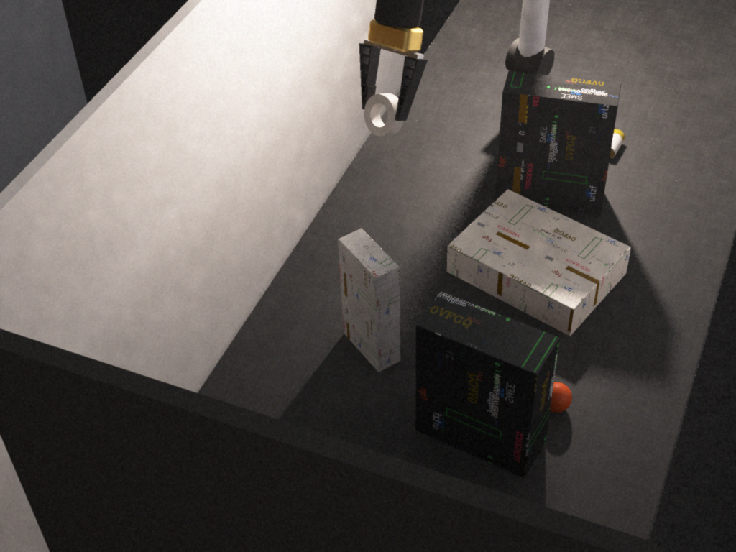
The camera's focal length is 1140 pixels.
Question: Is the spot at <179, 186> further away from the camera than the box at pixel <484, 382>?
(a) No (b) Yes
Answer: b

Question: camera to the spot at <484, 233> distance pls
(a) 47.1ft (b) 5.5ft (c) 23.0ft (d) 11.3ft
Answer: b

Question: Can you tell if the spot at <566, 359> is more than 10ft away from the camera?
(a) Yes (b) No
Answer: b

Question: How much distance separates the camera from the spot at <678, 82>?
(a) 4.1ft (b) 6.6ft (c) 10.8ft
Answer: b

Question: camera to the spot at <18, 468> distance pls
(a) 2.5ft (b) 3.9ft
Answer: b

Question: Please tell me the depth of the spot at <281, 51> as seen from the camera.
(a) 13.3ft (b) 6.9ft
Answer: b

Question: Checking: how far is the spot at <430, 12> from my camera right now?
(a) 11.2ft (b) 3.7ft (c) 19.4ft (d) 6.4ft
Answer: a

